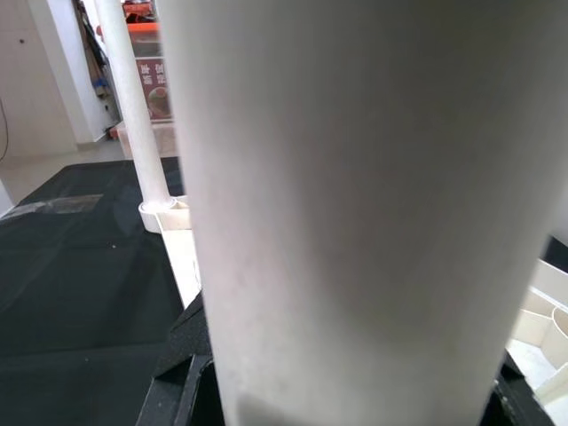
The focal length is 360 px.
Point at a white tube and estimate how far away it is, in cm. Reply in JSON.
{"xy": [156, 197], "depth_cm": 53.8}
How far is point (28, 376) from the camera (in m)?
0.325
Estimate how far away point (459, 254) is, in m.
0.046
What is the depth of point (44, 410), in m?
0.297
